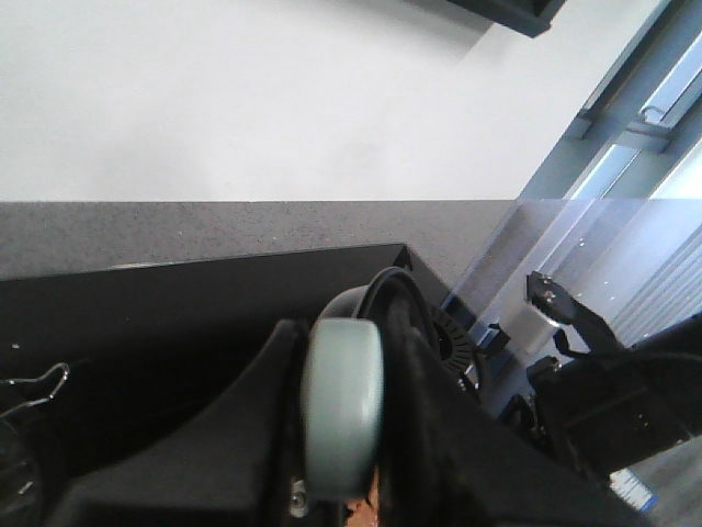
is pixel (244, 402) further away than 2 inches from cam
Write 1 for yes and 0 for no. 1
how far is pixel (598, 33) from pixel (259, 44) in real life It comes to 23.6 inches.
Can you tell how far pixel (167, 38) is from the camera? Its depth is about 18.8 inches.
